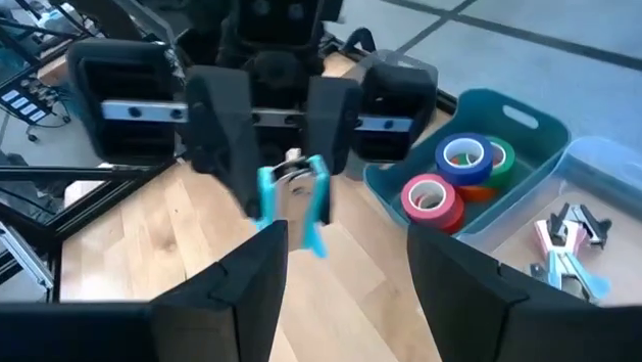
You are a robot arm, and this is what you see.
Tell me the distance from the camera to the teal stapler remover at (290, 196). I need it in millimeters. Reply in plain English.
The teal stapler remover at (290, 196) appears at a camera distance of 117mm.
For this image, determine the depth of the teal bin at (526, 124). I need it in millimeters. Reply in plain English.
Relative to the camera, the teal bin at (526, 124) sits at a depth of 396mm.
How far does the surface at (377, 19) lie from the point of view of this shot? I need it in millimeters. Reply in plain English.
The depth at the surface at (377, 19) is 2454mm.
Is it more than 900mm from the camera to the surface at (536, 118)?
No.
